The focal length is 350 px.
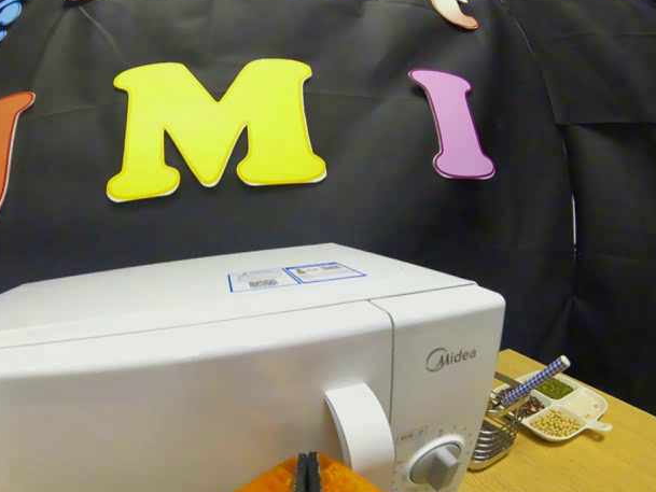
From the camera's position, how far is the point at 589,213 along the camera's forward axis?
732mm

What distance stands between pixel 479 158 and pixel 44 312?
0.76 meters

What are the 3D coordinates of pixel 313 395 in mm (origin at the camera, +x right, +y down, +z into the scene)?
(-6, 71, 131)

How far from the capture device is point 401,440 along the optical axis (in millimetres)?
152

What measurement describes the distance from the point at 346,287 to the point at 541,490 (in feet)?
1.08

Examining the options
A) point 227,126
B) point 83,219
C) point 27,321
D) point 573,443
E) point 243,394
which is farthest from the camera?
point 227,126

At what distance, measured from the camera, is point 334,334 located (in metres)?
0.13

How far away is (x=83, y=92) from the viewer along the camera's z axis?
0.42 m

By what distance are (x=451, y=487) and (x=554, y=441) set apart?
22.7 centimetres

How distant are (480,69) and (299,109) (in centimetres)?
51.1

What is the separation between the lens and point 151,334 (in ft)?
0.41

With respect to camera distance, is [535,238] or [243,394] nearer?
[243,394]

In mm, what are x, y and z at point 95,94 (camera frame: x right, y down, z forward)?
(-374, -315, 427)

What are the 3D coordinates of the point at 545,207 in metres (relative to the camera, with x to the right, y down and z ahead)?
(0.547, -0.138, 0.749)

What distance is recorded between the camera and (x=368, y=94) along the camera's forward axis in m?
0.60

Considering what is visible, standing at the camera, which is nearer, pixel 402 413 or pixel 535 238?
pixel 402 413

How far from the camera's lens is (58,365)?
9.7 cm

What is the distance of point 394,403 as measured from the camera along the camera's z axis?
14.5cm

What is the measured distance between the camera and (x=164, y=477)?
11.0 centimetres

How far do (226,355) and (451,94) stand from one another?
75.7cm

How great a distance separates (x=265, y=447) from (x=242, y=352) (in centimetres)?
5.6

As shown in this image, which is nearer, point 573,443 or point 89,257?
point 573,443

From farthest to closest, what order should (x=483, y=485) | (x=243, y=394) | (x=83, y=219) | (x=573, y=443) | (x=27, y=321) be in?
(x=83, y=219) > (x=573, y=443) > (x=483, y=485) > (x=27, y=321) > (x=243, y=394)
